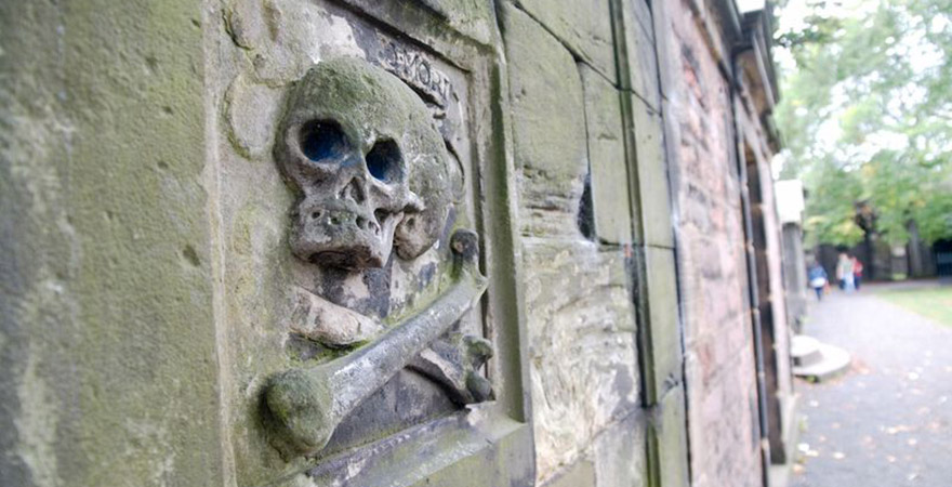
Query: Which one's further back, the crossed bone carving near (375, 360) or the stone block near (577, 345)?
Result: the stone block
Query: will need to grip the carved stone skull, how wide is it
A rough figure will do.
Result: 21 cm
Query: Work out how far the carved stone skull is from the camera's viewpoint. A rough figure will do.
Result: 87 cm
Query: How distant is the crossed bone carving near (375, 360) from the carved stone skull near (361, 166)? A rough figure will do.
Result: 20 cm
